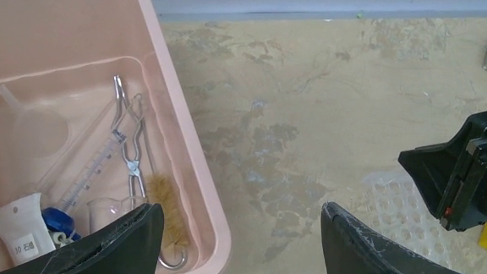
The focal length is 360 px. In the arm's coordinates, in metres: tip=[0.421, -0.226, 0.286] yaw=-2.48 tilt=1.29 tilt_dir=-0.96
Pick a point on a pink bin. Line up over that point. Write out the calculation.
Pink bin: pixel (41, 38)
Going straight down, the gripper lands at: (216, 259)
Gap right in the image: about -0.180 m
Gap up in the image: about 0.210 m
Image right, in the arm's axes = (cos(yaw), sin(yaw)) = (cos(-2.48), sin(-2.48)) = (-0.789, -0.614)
Image up, in the arm's axes = (-sin(yaw), cos(yaw)) = (0.614, -0.789)
Move = gap right * image right + gap up * image up = -0.180 * (-0.789, -0.614) + 0.210 * (0.614, -0.789) = (0.271, -0.055) m
New position = tip + move = (0.421, -0.226) + (0.271, -0.055) = (0.692, -0.281) m
Distance to move = sqrt(0.271^2 + (-0.055)^2) = 0.277 m
Lined up before the move (within 0.02 m)? 0.277 >= 0.02, so no
